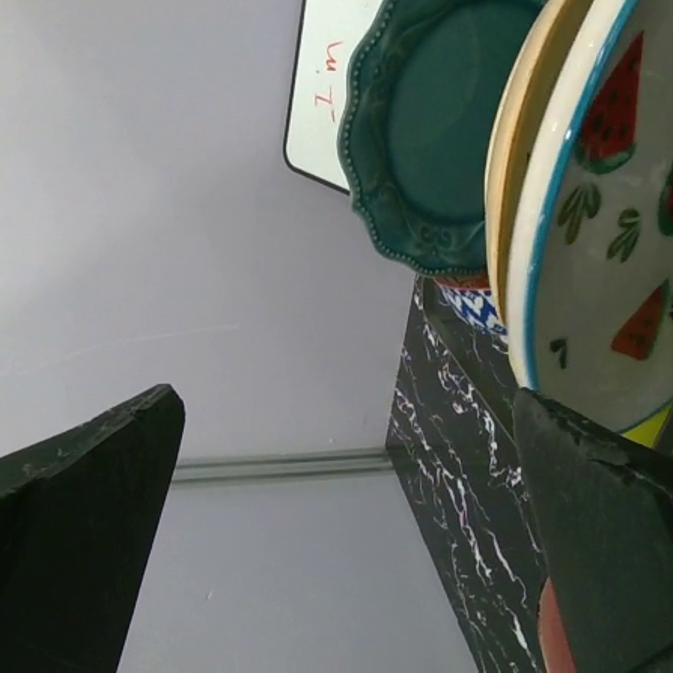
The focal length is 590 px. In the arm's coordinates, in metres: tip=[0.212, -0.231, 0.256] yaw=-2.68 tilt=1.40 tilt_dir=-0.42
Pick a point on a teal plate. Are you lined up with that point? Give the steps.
Teal plate: at (431, 66)
Going straight down, the gripper lands: right of the image
Error right in the image ≈ -0.164 m
Error up in the image ≈ 0.161 m
Image right, in the arm's axes = (cos(yaw), sin(yaw)) = (cos(-2.68), sin(-2.68)) = (-0.895, -0.445)
Image up, in the arm's axes = (-sin(yaw), cos(yaw)) = (0.445, -0.895)
Move = error right × image right + error up × image up = -0.164 × (-0.895, -0.445) + 0.161 × (0.445, -0.895) = (0.218, -0.071) m
Goal = tip + move = (0.212, -0.231) + (0.218, -0.071) = (0.430, -0.302) m
Length of the move = √(0.218² + (-0.071)²) = 0.229 m
Lined up (within 0.02 m)? 0.229 ≥ 0.02, so no
